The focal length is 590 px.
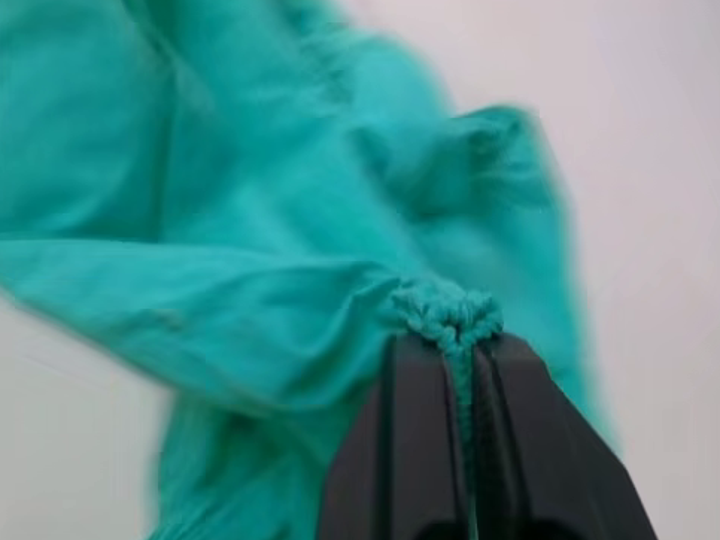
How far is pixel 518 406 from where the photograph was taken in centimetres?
7.2

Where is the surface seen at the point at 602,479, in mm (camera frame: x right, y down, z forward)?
(28, 24, 65)

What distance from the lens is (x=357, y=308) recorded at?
4.09 inches

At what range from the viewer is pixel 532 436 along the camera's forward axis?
6.8 centimetres

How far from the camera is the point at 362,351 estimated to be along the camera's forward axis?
0.10 metres

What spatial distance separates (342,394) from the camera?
0.11 metres

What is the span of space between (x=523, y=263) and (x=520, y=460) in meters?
0.18

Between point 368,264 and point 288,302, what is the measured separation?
1.6 centimetres

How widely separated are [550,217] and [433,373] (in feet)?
0.63

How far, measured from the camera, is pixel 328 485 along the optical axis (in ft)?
0.22

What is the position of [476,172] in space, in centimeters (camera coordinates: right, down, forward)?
(4.9, -4.1, 24.8)

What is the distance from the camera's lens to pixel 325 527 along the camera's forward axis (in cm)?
6.4

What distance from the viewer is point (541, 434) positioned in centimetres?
6.8

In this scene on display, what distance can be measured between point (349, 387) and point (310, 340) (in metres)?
0.01

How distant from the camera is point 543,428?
2.71 inches

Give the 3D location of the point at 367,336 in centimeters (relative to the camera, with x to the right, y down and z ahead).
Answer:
(0.1, 1.2, 10.4)
